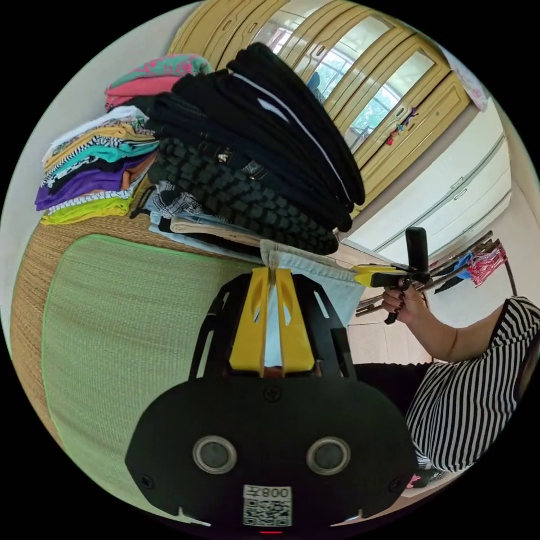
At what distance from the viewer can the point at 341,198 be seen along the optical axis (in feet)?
0.938

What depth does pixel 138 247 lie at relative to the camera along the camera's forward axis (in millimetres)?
281

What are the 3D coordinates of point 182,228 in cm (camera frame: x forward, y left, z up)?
(26.4, 17.4, 8.7)

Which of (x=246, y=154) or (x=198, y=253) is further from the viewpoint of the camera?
(x=198, y=253)

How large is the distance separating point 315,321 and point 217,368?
2.10 inches

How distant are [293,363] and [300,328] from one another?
19mm

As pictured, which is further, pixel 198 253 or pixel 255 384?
pixel 198 253

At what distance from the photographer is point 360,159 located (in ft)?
2.951

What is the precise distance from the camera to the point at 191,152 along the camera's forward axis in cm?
16.2

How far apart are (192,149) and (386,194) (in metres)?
1.589

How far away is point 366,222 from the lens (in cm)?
139.5

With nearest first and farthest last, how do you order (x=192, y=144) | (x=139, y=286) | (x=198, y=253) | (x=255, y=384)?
1. (x=255, y=384)
2. (x=192, y=144)
3. (x=139, y=286)
4. (x=198, y=253)

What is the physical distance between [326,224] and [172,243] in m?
0.345

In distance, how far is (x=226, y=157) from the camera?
6.72 inches

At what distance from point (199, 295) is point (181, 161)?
0.247m

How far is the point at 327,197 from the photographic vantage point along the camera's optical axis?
0.859ft

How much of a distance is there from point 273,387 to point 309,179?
10.59 inches

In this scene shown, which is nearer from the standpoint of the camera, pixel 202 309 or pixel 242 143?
pixel 242 143

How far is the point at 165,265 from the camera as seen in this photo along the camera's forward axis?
0.297m

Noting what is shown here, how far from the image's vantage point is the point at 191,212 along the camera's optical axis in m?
0.248

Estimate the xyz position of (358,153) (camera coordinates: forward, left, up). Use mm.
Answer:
(855, -621, 889)

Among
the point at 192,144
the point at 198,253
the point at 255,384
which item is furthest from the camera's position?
the point at 198,253

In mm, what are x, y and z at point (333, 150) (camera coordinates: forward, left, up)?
(195, -94, 197)
